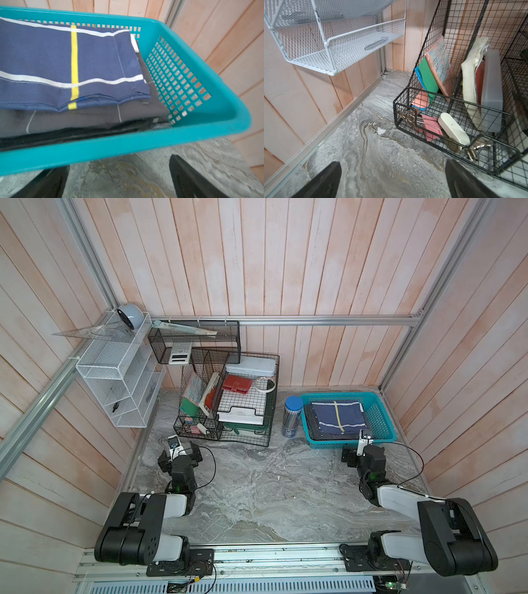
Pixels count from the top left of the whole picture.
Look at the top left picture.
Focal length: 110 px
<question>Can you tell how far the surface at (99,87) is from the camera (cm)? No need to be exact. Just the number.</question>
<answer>15</answer>
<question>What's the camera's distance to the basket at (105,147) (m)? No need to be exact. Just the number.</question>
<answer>0.08</answer>
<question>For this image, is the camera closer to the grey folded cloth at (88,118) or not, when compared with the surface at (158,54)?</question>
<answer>yes</answer>
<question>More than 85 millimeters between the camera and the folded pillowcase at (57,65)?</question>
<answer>yes</answer>
